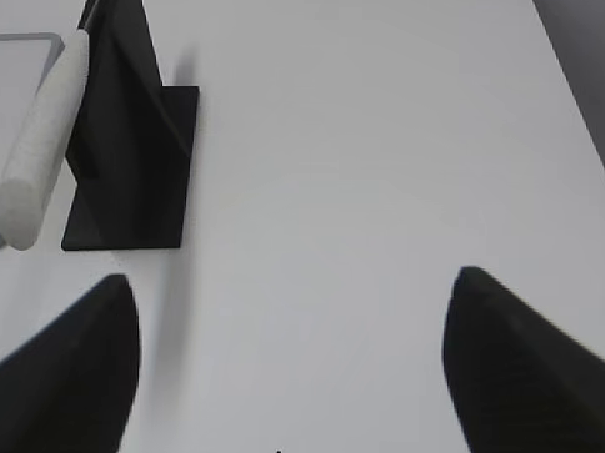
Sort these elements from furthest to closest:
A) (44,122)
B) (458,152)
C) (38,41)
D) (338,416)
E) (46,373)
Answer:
(38,41), (458,152), (338,416), (44,122), (46,373)

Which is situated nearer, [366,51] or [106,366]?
[106,366]

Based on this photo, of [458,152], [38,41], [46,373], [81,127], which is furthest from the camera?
[38,41]

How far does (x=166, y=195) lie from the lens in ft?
1.431

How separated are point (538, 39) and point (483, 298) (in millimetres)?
510

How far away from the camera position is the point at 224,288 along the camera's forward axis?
398mm

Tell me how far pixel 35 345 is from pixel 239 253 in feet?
1.057

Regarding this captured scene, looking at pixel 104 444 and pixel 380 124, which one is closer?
pixel 104 444

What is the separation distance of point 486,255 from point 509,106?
5.88 inches

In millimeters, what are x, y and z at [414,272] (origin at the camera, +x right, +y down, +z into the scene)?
(73, 30, 405)

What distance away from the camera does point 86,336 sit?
94 mm

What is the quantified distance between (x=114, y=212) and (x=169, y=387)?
11.1cm

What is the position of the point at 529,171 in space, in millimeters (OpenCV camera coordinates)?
(168, -41, 455)

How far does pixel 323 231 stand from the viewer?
16.67 inches

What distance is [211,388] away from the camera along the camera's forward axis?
36.1cm

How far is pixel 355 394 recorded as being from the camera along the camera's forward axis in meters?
0.359

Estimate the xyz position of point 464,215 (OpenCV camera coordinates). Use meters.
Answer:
(0.114, -0.008, 0.432)

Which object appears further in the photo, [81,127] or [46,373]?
[81,127]

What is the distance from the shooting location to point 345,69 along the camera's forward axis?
0.522 m

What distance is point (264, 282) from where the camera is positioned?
1.313ft

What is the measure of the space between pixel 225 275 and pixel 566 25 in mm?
511

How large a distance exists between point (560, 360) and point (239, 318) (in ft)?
1.021

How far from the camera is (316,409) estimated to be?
0.353 metres
